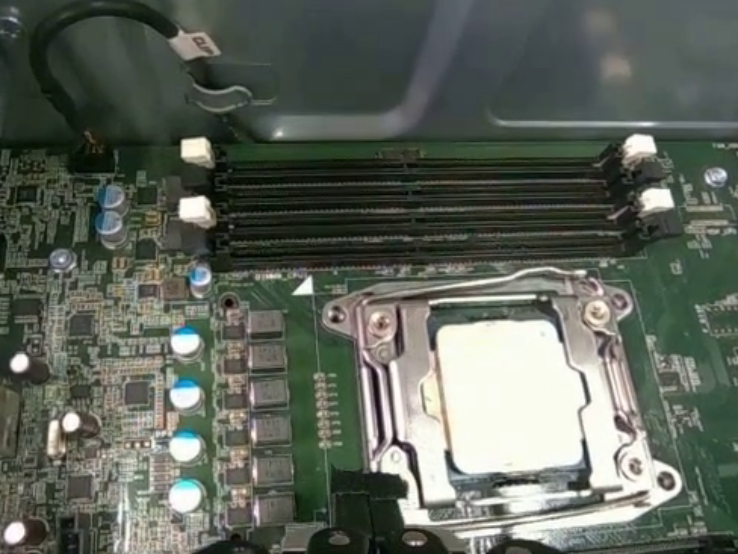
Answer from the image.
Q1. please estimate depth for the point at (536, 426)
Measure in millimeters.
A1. 177 mm

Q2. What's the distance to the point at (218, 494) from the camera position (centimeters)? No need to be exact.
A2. 16 cm

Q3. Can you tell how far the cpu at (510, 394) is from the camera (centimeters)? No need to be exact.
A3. 18 cm

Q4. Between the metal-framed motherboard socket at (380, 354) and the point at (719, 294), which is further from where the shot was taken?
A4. The point at (719, 294)

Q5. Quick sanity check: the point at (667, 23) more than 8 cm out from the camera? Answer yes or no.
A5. Yes

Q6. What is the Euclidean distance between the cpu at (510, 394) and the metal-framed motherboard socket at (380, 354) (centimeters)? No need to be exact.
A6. 4 cm

